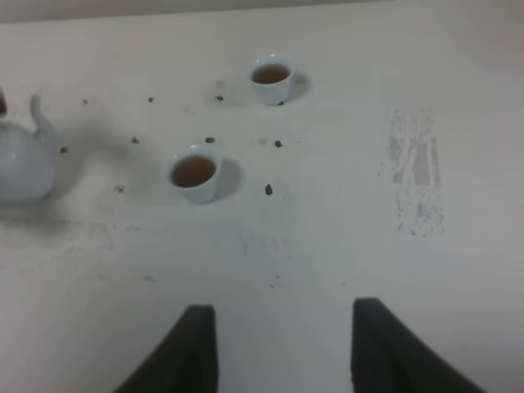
Depth estimate for the teapot, please.
Answer:
47.4cm
Align with the teapot: left or right?
Answer:
left
